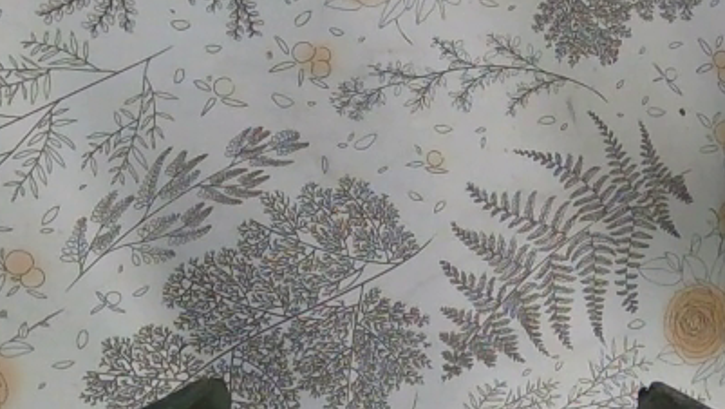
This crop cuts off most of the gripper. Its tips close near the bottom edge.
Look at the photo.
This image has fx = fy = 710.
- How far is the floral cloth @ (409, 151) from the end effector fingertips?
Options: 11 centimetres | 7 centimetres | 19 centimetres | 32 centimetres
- 19 centimetres
